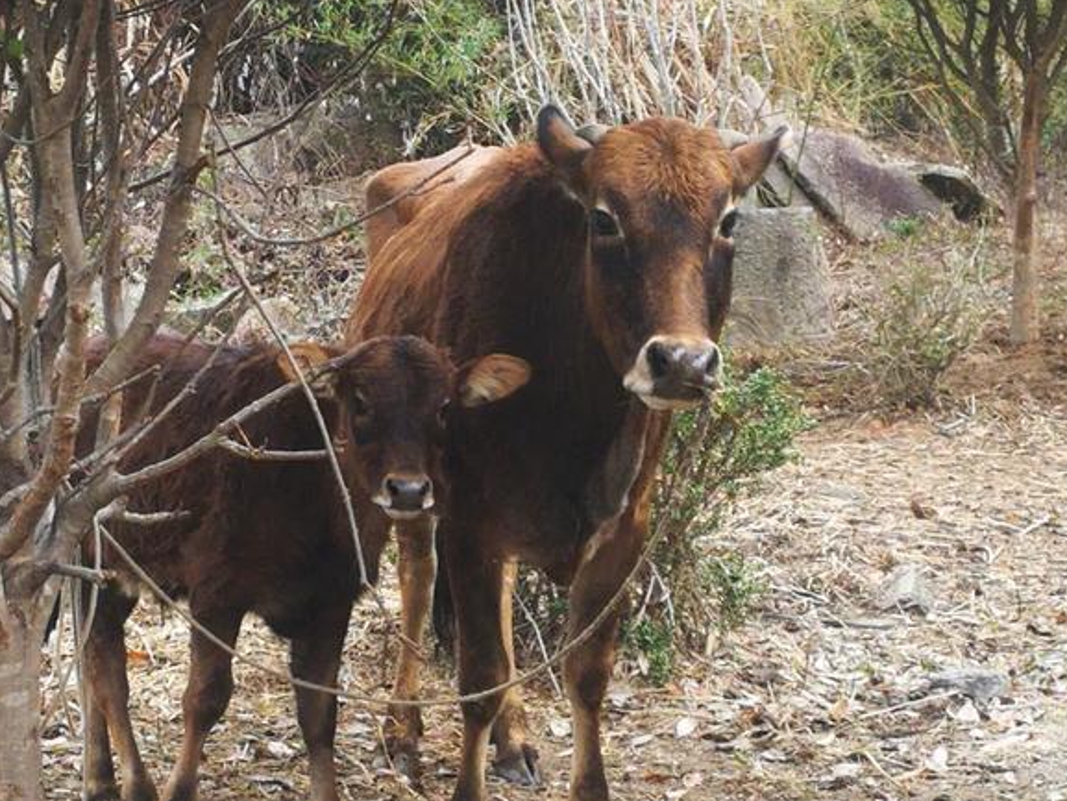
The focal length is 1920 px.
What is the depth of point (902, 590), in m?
8.422
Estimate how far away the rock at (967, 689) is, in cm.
717.6
